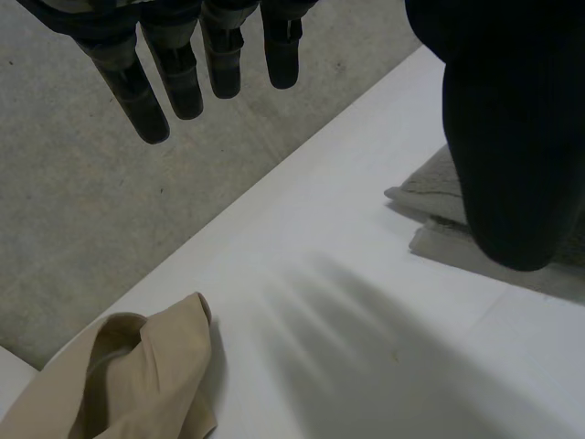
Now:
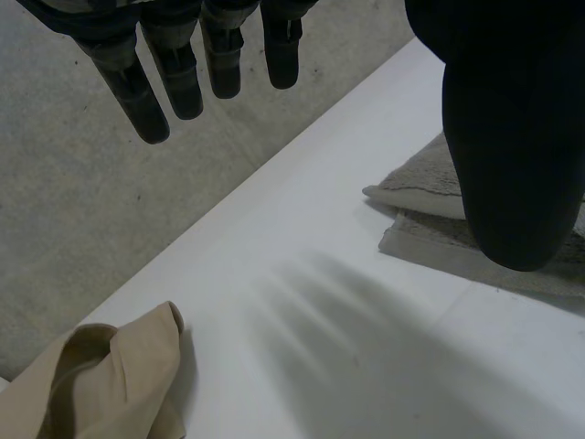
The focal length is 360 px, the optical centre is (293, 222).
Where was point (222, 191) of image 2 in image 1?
[243, 185]
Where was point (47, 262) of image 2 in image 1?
[72, 253]
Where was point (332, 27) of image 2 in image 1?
[356, 21]
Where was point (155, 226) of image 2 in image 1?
[177, 219]
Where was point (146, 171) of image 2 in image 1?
[169, 164]
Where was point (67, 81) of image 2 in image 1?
[93, 74]
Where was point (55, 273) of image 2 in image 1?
[79, 264]
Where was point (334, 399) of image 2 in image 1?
[373, 393]
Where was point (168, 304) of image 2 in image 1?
[197, 295]
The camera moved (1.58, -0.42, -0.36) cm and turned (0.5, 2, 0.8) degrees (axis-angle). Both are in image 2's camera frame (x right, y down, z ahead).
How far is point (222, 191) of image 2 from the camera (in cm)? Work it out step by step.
Same point in image 1: (243, 185)
Lens distortion: small
With the camera's turn undone = (243, 185) rotated by (-0.5, -2, -0.8) degrees = (230, 189)
Disparity in x = 230 - 222 = 8 px, too small to triangulate
Estimated depth ≈ 69.2 cm
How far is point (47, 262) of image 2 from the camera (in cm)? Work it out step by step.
Same point in image 1: (72, 253)
Lens distortion: small
With the camera's turn undone = (72, 253) rotated by (-0.5, -2, -0.8) degrees = (55, 260)
Disparity in x = 55 - 47 = 8 px, too small to triangulate
Estimated depth ≈ 59.3 cm
